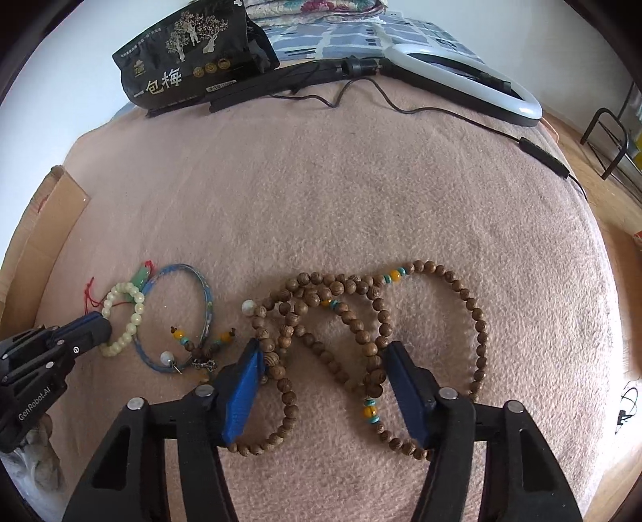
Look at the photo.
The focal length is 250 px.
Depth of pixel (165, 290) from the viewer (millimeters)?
140
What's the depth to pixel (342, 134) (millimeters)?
182
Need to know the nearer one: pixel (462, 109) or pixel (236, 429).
pixel (236, 429)
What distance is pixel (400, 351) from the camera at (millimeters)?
98
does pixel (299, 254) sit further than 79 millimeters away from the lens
Yes
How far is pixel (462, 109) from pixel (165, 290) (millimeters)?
334
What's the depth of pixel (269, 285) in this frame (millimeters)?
134
